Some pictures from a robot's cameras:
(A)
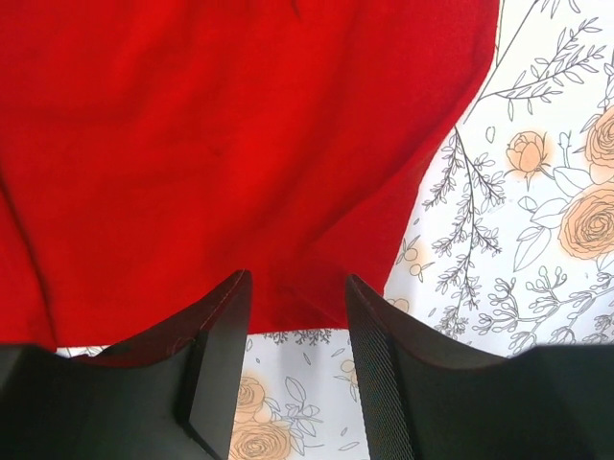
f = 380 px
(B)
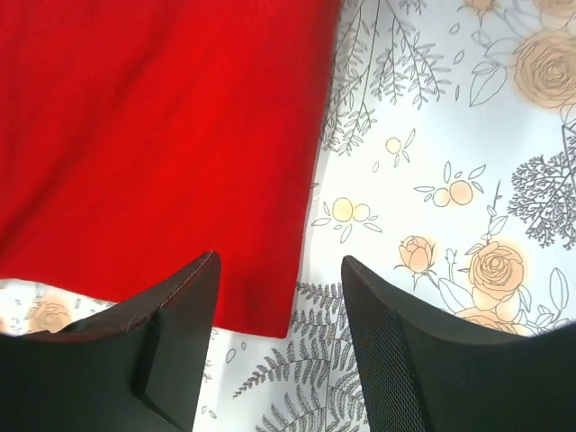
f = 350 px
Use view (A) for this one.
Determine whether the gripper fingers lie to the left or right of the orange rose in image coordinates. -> left
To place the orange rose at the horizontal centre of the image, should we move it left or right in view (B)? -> left
